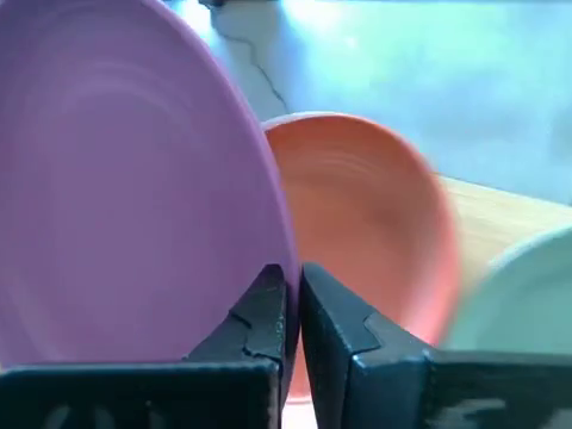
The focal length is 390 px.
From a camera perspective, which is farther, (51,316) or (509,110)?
(509,110)

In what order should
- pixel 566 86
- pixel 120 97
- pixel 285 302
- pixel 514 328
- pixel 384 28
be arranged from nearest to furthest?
pixel 285 302
pixel 120 97
pixel 514 328
pixel 566 86
pixel 384 28

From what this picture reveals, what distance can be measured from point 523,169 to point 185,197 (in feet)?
4.561

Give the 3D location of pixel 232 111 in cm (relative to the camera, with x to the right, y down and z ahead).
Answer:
(-1.4, -2.7, 10.1)

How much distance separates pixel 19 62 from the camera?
142mm

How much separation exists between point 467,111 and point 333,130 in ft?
4.508

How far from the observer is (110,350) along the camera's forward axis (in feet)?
0.504

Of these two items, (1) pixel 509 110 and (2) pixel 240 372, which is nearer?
(2) pixel 240 372

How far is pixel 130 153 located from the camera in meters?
0.137

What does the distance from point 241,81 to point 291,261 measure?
1997 mm

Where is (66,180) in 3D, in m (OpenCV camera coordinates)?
(-0.091, -0.014, 0.152)

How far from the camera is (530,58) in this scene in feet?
4.694

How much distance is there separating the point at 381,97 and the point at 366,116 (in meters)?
0.102

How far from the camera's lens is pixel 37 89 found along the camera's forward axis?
14.6 cm

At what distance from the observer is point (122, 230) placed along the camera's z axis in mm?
145

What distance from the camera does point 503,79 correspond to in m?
1.436

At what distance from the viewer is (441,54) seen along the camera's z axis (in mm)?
1577
